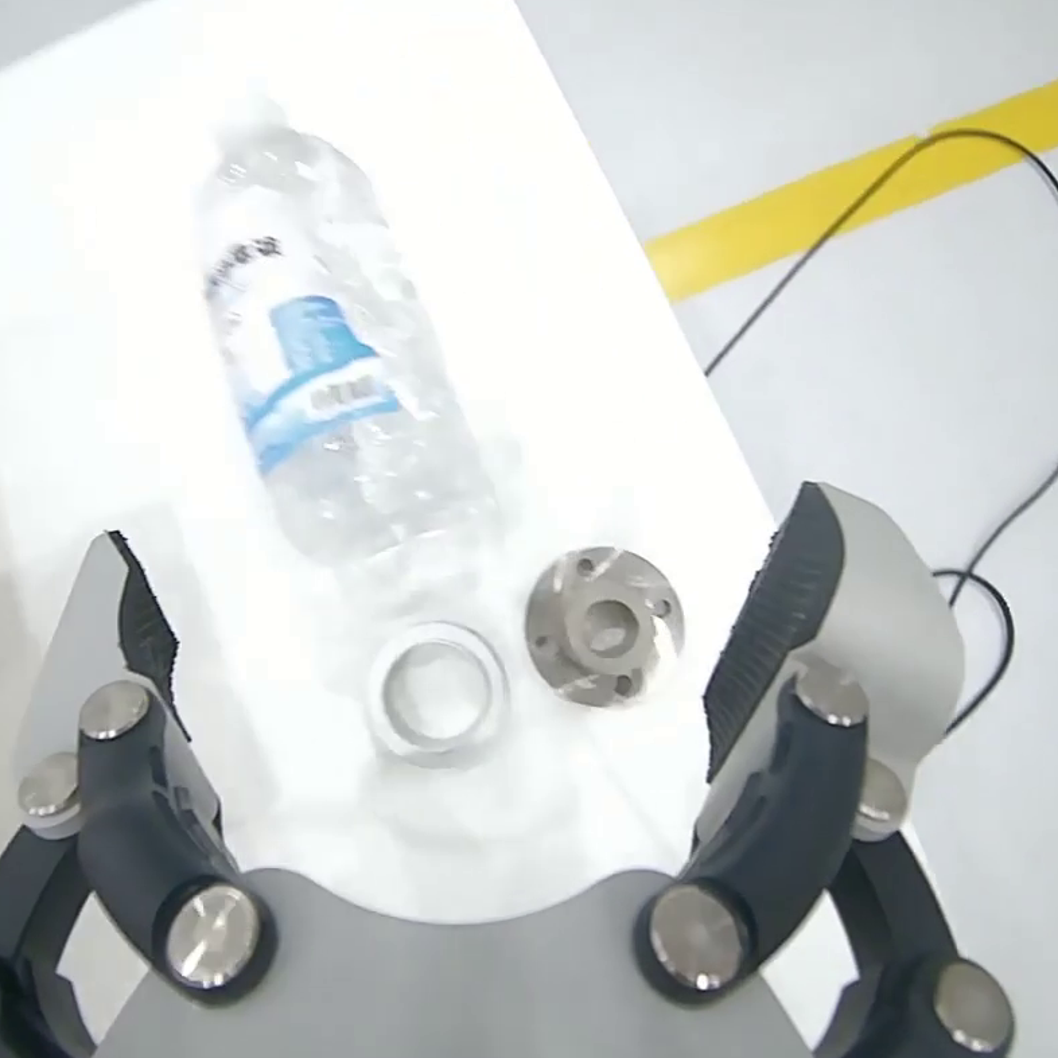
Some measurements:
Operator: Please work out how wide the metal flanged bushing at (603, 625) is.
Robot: 5.6 cm.
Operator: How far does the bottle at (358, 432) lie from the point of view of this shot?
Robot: 19.1 cm.
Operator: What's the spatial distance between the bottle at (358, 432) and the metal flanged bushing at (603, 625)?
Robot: 10.8 cm.
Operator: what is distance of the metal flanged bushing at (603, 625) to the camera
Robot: 23.0 cm.
